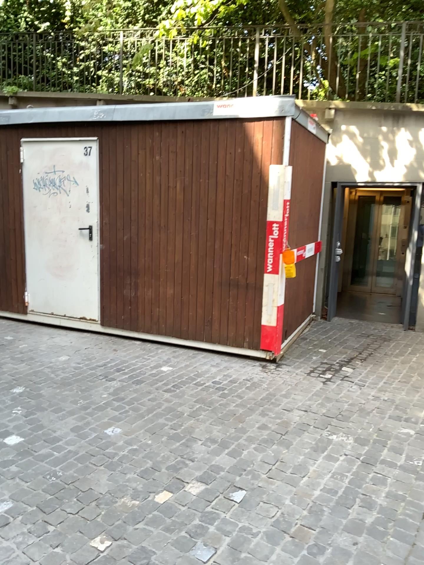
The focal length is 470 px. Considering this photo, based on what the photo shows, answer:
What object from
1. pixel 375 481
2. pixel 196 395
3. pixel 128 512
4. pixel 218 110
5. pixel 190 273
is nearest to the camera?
pixel 128 512

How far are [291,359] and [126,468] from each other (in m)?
2.39

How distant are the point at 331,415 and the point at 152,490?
155cm

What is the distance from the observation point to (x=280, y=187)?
4.50 m

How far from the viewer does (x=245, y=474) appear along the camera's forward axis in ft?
8.83

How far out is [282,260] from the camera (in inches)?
172

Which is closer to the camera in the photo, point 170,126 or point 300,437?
point 300,437

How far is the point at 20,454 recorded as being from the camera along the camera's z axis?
9.23 ft

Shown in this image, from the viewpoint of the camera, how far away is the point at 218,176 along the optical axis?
4.53 metres

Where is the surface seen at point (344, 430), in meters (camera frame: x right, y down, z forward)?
(0.91, 1.04, 3.26)

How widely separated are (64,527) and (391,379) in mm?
3079

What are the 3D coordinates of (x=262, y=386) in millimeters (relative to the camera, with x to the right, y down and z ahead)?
(424, 896, 4004)

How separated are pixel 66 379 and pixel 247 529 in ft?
7.41

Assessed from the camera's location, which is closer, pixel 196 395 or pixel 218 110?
pixel 196 395

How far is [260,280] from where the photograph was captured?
4504mm

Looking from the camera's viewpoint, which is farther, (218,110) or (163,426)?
(218,110)

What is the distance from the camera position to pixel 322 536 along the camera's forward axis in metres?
2.21

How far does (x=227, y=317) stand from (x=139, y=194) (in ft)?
5.15

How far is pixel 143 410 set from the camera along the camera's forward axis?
3455mm

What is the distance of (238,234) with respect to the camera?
4.53 metres

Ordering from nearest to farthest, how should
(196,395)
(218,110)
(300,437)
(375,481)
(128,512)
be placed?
1. (128,512)
2. (375,481)
3. (300,437)
4. (196,395)
5. (218,110)

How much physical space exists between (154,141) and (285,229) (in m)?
1.59

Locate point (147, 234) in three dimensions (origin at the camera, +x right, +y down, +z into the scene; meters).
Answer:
(-0.68, -0.49, 4.91)
